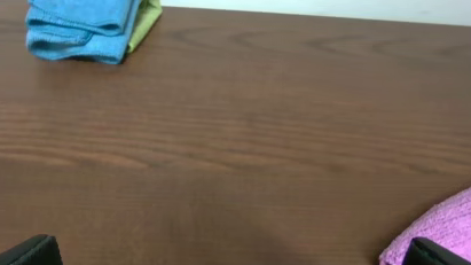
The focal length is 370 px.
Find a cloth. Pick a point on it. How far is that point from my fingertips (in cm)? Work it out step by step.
Where the fingertips would meet: pixel (224, 256), depth ~ 9.5 cm
Cloth: pixel (81, 16), depth ~ 43.4 cm
Ahead = object depth - fingertip depth = 43.4 - 9.5 = 33.9 cm
Right of the fingertips ~ -17.0 cm
Down from the fingertips ~ -16.0 cm
Total distance = sqrt(ahead**2 + right**2 + down**2) = sqrt(33.9**2 + (-17.0)**2 + (-16.0)**2) = 41.2 cm
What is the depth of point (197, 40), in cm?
51.9
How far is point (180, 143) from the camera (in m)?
0.35
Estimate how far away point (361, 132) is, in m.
0.39
